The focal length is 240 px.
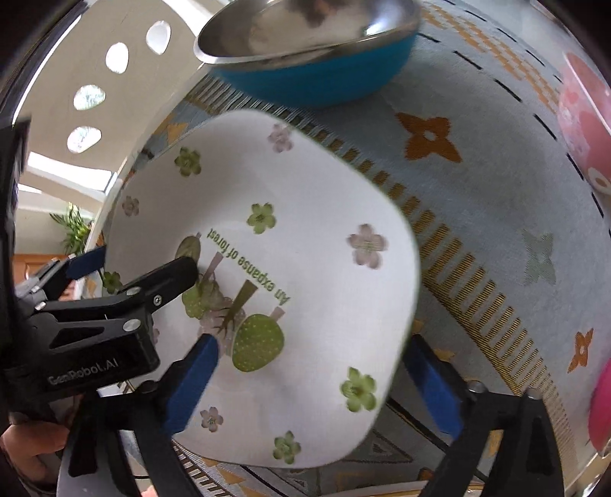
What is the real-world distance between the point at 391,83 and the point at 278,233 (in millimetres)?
128

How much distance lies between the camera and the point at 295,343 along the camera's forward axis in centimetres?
13.0

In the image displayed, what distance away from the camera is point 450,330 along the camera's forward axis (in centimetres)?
10.8

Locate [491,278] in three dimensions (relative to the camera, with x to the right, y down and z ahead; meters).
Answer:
(0.101, 0.005, 0.101)

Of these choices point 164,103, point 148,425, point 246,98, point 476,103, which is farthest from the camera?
point 164,103

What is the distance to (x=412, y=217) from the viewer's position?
0.114m

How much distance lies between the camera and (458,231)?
0.107 meters

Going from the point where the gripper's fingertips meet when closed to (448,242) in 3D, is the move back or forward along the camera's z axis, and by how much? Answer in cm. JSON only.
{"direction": "back", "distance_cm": 2.1}

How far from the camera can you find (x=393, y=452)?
0.114m

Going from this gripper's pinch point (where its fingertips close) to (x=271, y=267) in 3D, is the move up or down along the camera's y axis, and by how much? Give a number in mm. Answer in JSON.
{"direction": "up", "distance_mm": 38}

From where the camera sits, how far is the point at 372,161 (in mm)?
119

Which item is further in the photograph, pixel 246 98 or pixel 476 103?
pixel 246 98

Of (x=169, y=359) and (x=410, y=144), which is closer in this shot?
(x=410, y=144)

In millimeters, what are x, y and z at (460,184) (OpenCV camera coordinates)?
(85, -47, 106)

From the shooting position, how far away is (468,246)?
4.14 inches

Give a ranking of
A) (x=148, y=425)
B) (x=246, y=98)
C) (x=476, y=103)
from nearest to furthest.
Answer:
(x=148, y=425), (x=476, y=103), (x=246, y=98)

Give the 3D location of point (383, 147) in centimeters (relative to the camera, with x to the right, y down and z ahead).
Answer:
(4.3, -7.0, 11.7)

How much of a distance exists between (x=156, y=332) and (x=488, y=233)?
0.232 m

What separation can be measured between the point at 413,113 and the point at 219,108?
147 mm

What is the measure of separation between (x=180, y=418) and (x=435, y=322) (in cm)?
12.5

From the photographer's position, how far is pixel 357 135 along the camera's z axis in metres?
0.121

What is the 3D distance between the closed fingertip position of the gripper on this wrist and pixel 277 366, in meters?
0.030

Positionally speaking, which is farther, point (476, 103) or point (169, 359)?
point (169, 359)

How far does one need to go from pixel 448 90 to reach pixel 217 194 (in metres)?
0.174

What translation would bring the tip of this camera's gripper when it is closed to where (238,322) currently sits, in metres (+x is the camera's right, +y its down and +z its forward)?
(-0.045, -0.004, 0.011)

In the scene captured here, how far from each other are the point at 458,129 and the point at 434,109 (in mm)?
20

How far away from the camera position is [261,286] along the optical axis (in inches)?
5.32
